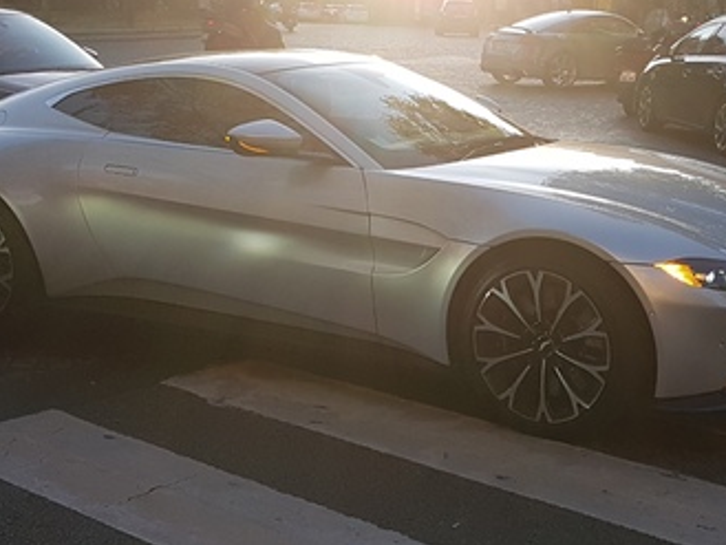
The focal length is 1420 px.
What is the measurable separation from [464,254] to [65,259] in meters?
2.04

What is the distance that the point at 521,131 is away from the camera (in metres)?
6.83

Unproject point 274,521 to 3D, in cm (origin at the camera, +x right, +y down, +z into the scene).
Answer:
(-28, 80, 459)

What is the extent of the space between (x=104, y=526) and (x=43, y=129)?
8.88ft

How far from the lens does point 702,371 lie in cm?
503

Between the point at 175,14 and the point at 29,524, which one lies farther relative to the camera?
the point at 175,14

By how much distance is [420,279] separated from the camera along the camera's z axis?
5538 mm

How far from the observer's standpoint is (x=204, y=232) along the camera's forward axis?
6146 mm

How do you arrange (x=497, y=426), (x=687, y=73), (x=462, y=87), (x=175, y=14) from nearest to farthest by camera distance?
(x=497, y=426), (x=687, y=73), (x=462, y=87), (x=175, y=14)

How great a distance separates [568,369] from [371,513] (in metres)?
1.04

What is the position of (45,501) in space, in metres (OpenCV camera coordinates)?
(-1.04, 0.76, 4.81)

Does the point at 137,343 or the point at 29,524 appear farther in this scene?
the point at 137,343

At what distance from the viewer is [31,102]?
6.97 m

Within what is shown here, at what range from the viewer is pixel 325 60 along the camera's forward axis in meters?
6.75

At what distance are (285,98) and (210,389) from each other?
4.21ft

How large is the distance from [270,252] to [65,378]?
44.1 inches

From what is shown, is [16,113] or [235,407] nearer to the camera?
[235,407]

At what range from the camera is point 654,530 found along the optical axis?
176 inches

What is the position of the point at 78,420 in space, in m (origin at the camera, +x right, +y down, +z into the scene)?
(-1.11, 0.58, 5.70)

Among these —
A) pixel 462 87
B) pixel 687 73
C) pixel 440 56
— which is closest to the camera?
pixel 687 73

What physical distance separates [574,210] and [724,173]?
135 cm

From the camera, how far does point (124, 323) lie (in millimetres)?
7209

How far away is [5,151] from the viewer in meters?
6.70
